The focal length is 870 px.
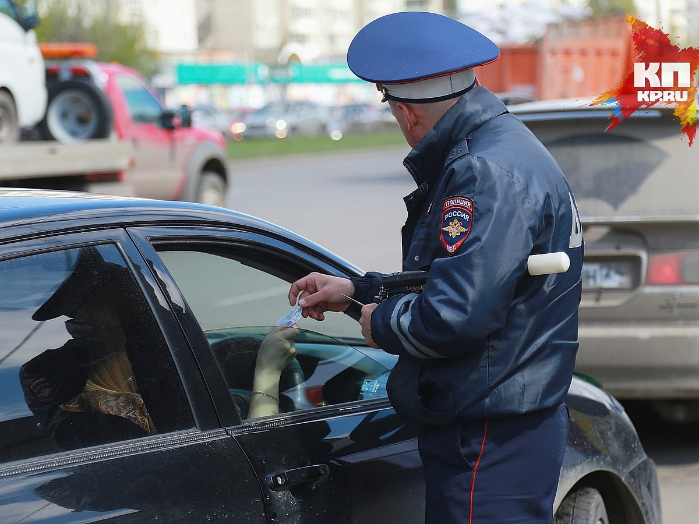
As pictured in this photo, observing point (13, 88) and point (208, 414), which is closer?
point (208, 414)

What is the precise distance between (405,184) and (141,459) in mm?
16493

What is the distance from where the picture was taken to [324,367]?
252cm

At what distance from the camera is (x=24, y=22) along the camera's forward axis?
858 cm

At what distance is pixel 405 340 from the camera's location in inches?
77.5

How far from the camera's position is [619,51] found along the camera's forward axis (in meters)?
15.1

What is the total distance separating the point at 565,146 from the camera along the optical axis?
442 centimetres

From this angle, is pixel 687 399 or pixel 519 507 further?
pixel 687 399

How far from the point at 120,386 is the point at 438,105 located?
0.98m

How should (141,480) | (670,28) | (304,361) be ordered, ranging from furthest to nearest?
(670,28) > (304,361) > (141,480)

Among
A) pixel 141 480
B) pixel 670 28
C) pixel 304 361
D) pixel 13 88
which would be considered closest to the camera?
pixel 141 480

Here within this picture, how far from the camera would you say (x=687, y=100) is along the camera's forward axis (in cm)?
400

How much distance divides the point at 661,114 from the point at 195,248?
2836mm

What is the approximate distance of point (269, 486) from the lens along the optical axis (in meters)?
1.97

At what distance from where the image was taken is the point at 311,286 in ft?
7.65

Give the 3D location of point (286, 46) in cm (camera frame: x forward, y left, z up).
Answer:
(7119, 516, 1758)

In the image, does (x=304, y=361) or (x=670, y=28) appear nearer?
(x=304, y=361)

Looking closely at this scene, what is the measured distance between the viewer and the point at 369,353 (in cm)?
270

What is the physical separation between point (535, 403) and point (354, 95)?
243 ft

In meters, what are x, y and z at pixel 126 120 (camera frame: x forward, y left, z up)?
(10.67, 2.74, 1.73)

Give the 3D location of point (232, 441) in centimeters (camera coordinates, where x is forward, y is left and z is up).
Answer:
(198, 27, -41)

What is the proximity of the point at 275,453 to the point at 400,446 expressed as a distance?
43cm

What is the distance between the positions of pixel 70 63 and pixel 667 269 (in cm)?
787
